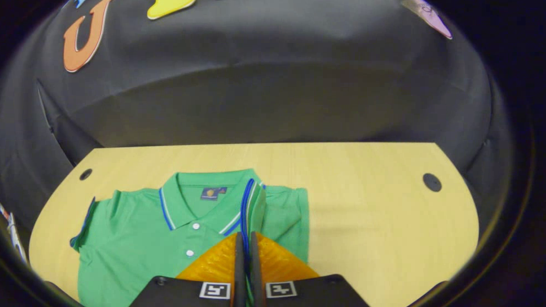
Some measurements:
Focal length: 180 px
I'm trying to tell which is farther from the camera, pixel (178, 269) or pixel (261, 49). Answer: Pixel (261, 49)
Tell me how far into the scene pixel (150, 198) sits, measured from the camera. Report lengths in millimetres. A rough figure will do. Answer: 236 millimeters
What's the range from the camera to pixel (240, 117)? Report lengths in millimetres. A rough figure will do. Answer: 333 millimeters
